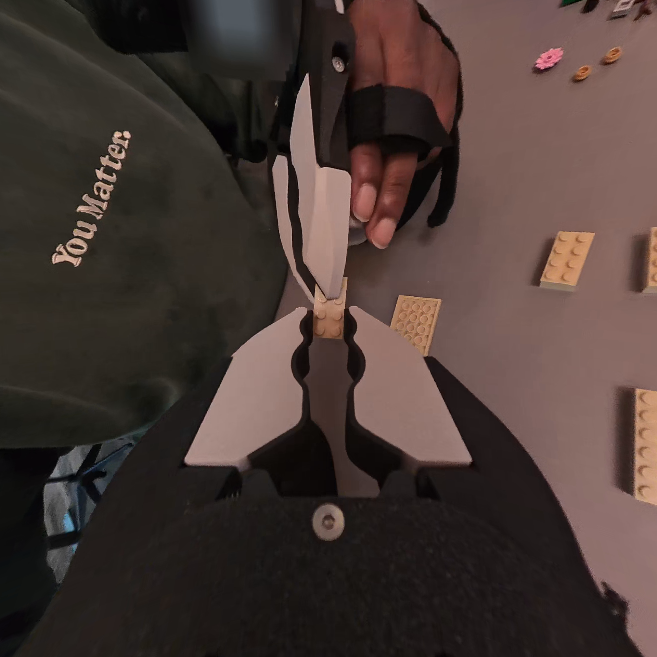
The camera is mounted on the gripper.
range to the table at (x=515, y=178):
19.5 cm
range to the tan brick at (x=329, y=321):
14.0 cm
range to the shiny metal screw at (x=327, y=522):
5.2 cm
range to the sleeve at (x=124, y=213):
22.1 cm
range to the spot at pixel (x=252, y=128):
34.5 cm
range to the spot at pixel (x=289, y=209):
15.1 cm
